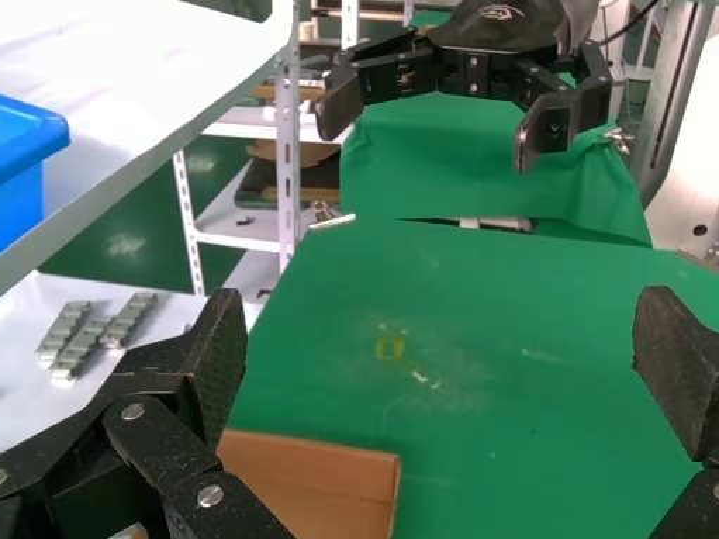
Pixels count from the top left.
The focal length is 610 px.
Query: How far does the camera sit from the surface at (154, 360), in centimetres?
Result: Estimated at 12.8 centimetres.
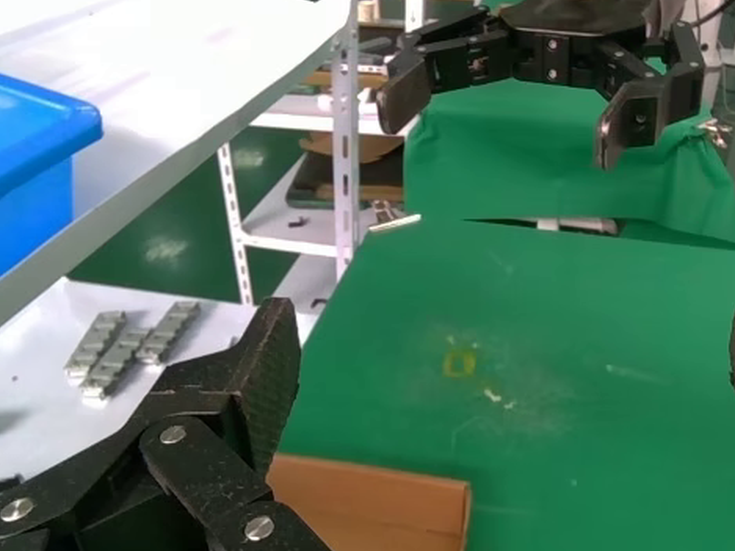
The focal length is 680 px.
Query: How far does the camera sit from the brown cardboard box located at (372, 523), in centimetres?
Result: Estimated at 53.6 centimetres.
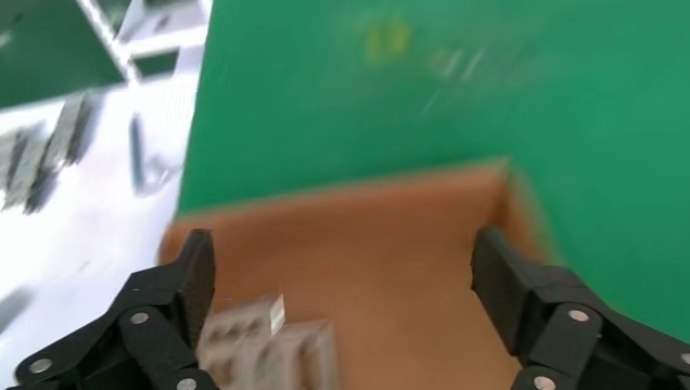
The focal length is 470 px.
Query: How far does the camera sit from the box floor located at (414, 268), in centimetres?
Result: Estimated at 27.0 centimetres.
